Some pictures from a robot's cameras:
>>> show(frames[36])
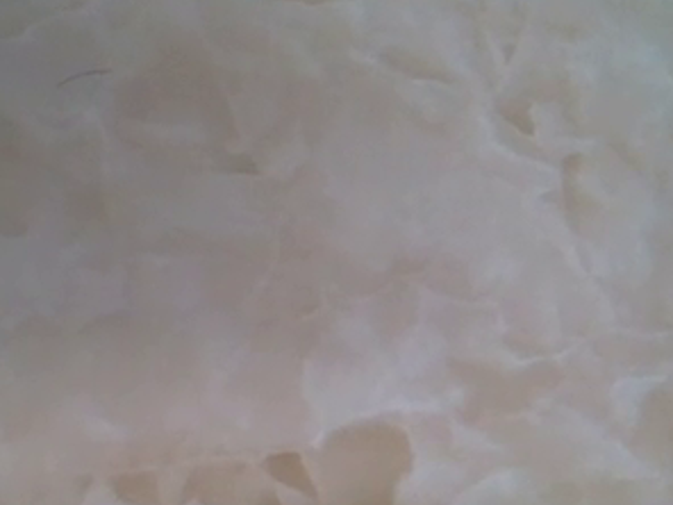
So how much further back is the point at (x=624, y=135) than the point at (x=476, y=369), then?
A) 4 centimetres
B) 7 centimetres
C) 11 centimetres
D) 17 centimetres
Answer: A
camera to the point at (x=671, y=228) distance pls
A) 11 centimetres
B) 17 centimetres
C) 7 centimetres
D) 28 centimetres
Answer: D
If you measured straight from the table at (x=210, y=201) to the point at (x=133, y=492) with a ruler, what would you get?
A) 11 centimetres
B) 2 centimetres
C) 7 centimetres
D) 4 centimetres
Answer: C
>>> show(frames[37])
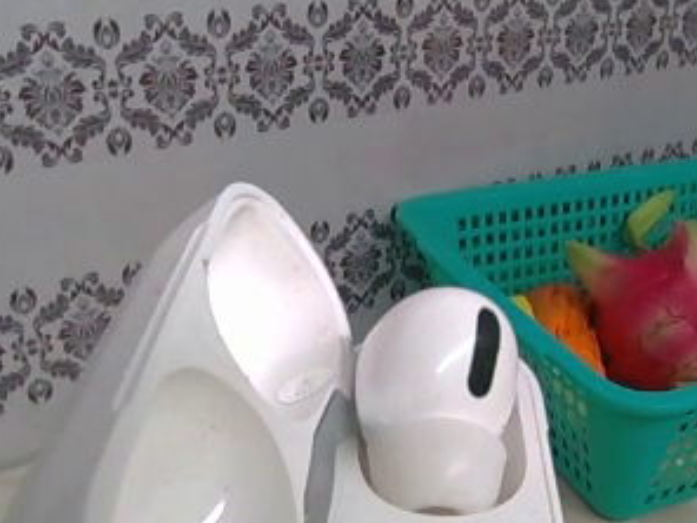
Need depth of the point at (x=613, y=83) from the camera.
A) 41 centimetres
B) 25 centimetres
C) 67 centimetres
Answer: C
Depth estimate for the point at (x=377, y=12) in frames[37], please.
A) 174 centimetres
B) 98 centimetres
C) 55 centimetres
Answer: C
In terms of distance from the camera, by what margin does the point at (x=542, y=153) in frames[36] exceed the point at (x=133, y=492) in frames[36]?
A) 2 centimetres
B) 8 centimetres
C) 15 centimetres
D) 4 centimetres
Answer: B
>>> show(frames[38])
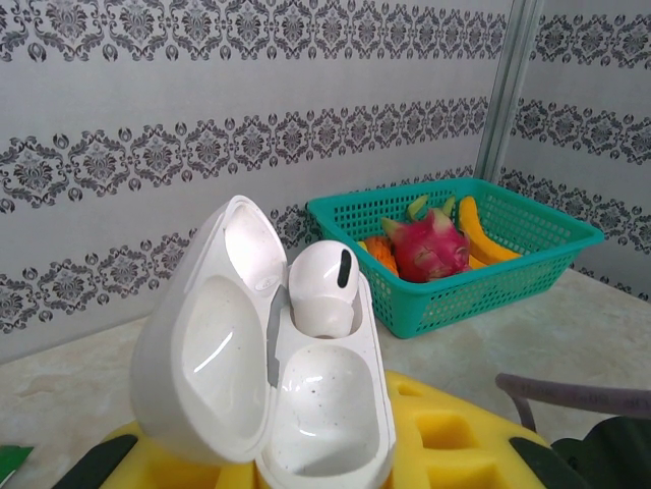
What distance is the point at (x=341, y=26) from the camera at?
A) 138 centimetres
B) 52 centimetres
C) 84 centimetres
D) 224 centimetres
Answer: B
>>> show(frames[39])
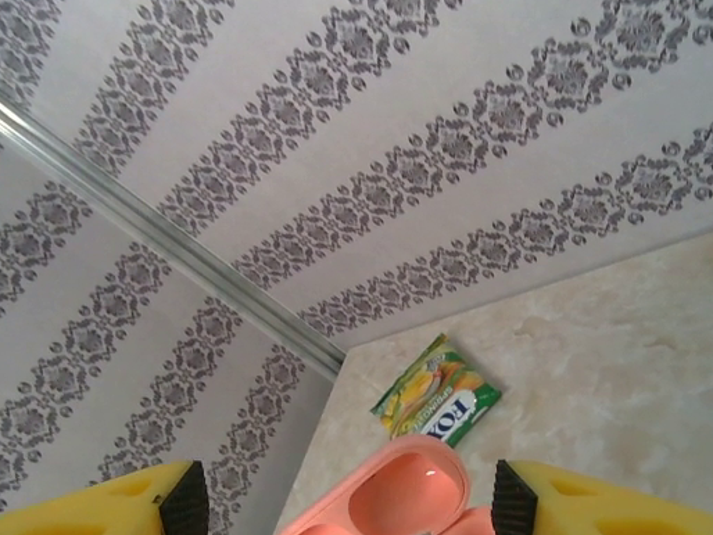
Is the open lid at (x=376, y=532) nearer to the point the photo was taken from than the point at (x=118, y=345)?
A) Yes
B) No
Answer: A
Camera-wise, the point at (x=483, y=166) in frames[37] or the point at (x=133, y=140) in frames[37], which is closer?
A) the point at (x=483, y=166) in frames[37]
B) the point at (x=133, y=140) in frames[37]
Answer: B
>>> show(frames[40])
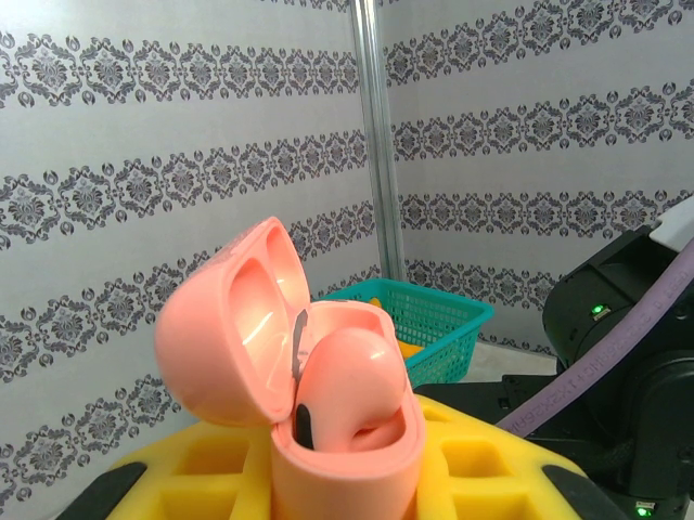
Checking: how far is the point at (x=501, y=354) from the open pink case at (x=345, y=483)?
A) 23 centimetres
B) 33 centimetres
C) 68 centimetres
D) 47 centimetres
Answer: C
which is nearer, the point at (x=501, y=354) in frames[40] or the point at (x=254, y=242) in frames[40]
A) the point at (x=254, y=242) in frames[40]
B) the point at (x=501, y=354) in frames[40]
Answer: A
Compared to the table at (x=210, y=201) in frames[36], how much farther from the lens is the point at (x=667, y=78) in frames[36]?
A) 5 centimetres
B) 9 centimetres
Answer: B
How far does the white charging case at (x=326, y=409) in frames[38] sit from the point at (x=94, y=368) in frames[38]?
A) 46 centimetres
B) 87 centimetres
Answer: A
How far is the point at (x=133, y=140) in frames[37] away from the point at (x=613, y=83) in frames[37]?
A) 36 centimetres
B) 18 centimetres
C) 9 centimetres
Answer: A
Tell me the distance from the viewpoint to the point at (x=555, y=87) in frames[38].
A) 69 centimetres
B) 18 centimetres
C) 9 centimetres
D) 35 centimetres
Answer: A
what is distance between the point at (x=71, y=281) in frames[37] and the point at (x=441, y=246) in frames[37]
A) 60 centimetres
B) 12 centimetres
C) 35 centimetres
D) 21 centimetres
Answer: D
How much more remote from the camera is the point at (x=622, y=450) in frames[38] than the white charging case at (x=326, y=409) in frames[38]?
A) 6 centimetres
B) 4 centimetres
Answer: A
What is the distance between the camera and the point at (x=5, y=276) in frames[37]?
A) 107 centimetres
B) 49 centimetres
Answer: B
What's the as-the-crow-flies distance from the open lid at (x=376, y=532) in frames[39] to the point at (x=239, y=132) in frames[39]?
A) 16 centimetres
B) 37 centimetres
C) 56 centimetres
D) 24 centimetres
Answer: C
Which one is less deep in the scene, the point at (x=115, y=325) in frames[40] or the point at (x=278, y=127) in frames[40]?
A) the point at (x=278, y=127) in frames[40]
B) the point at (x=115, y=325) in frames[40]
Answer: B
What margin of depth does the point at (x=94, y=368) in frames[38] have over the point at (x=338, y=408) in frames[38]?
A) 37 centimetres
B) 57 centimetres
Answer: A
